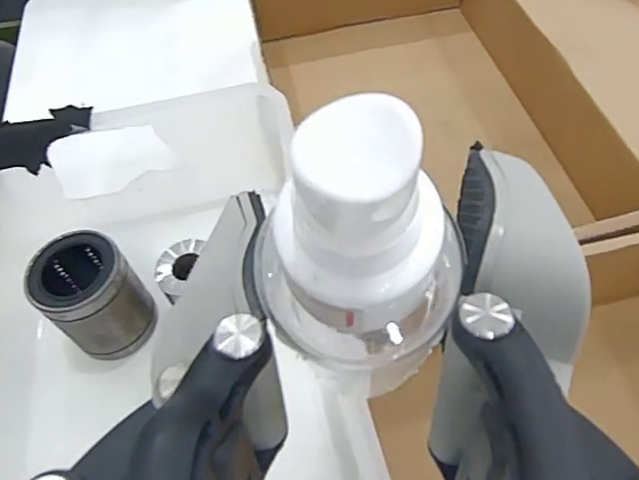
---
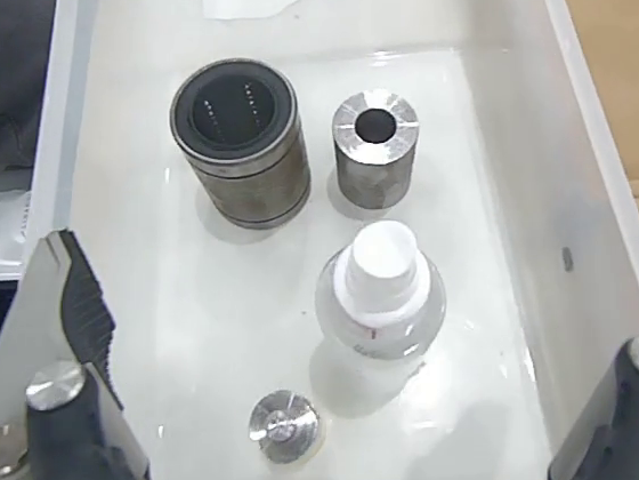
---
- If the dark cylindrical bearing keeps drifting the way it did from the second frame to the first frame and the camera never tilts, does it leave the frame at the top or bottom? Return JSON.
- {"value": "bottom"}
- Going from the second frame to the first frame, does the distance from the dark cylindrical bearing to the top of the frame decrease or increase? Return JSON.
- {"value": "increase"}
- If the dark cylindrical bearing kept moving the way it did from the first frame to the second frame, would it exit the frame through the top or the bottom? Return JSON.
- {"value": "the top"}
